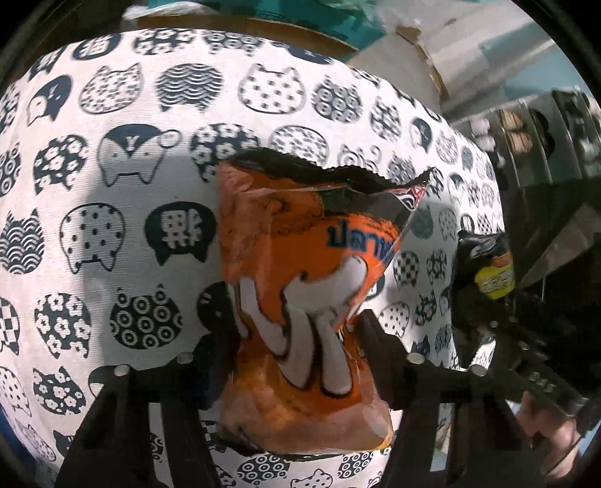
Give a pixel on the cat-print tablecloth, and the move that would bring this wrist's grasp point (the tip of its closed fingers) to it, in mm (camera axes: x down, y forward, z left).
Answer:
(113, 188), offset (-68, -45, 95)

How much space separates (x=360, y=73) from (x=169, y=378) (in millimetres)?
221

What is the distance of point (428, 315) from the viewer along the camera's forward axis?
203 mm

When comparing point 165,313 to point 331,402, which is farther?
point 165,313

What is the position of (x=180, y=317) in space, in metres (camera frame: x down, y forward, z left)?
(0.034, 0.106, 0.062)

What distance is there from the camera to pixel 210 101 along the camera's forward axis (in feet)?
0.34

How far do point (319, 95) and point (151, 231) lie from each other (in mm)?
134

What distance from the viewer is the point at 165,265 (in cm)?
10.3

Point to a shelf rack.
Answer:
(545, 131)

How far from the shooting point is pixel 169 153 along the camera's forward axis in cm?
10.0

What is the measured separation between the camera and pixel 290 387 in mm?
69

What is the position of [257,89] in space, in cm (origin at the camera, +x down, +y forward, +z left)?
(-10.0, 11.3, 2.5)

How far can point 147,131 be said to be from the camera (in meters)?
0.09

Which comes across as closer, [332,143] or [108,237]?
[108,237]

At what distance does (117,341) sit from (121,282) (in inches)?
1.26

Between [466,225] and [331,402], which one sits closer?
[331,402]

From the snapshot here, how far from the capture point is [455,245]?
0.739ft

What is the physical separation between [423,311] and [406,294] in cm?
3.6

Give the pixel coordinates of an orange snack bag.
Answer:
[301, 263]

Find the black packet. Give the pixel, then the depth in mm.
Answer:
(492, 270), 115 mm

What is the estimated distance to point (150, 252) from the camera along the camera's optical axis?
0.323 ft
